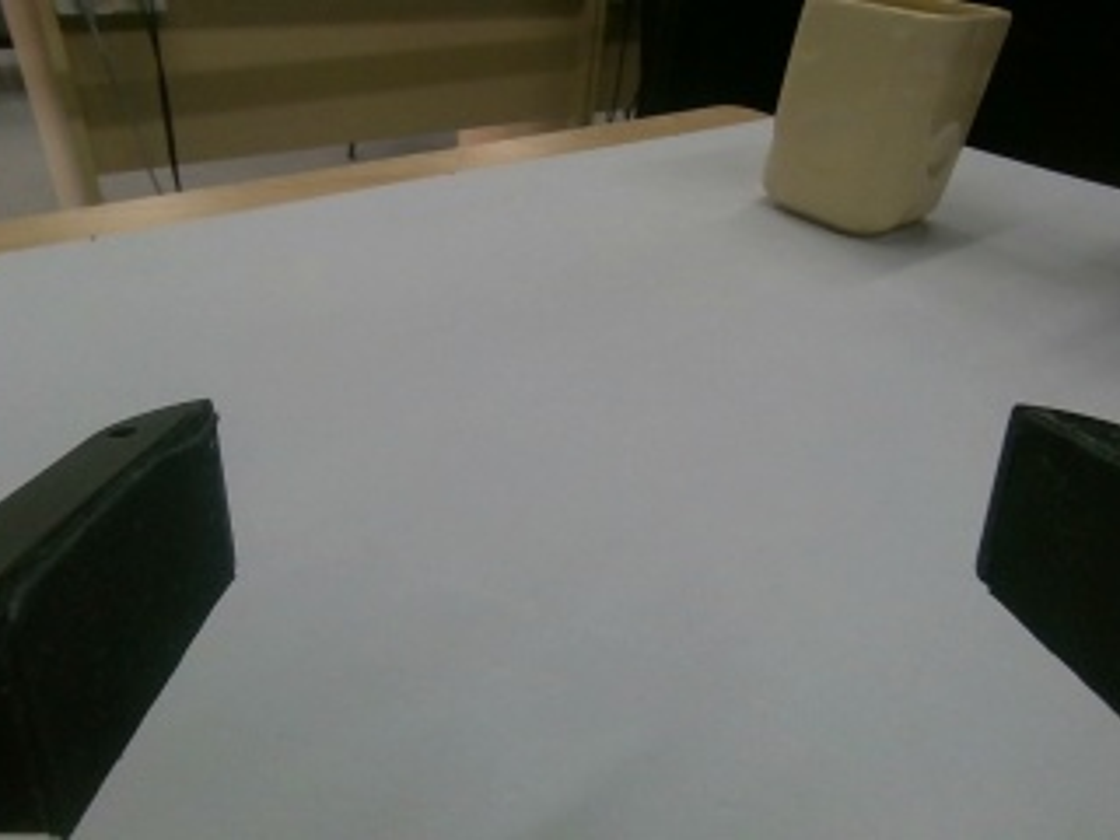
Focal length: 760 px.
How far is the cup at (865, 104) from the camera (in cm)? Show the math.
Actual size ≈ 9.7 cm
Endpoints: (786, 83), (965, 132)
Size in pixels = √((965 - 786)² + (132 - 83)²) = 186 px
Depth = focal length · actual size / size in pixels = 760 · 9.7 / 186 = 39.6 cm
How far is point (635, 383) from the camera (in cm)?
28.5
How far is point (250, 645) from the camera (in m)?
0.181
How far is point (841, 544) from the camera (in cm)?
22.2
